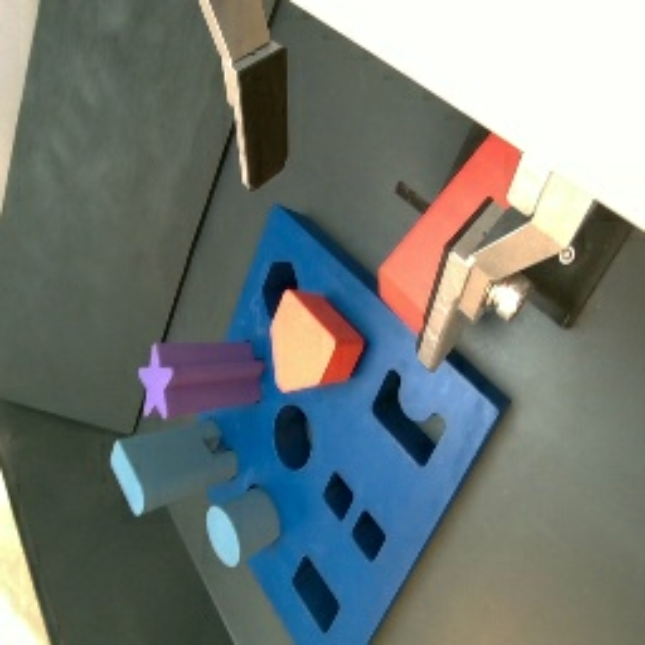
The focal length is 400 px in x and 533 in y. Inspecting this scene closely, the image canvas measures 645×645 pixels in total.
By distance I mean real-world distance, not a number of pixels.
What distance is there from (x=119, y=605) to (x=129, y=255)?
304mm

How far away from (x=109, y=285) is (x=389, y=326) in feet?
1.226

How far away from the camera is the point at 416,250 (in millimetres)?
228

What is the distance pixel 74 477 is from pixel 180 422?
0.475 ft

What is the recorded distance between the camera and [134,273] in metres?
0.494

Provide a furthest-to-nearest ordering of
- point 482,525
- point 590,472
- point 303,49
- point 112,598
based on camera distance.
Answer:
point 112,598 > point 303,49 > point 482,525 > point 590,472

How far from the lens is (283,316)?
11.37 inches

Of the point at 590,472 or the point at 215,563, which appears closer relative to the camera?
the point at 590,472

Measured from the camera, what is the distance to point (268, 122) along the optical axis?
0.437 ft

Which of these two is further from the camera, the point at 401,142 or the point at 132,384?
the point at 132,384

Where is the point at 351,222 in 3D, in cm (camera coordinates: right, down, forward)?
(3.4, -7.2, 37.2)

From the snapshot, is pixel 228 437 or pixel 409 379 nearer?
pixel 409 379

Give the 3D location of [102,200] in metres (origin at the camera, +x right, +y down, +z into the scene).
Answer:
(-0.251, -0.110, 0.461)

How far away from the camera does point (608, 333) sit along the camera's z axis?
25.9 centimetres

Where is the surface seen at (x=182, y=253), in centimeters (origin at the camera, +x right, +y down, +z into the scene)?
(-16.7, -6.8, 49.6)

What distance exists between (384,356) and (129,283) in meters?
0.355

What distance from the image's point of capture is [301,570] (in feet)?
1.159

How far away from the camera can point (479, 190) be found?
0.774 feet

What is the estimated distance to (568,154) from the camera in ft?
0.218

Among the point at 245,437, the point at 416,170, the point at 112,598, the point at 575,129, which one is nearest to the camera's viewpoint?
the point at 575,129

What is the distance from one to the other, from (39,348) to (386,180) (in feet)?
1.529

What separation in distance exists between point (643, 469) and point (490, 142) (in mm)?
184

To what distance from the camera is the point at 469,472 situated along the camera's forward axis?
0.978ft
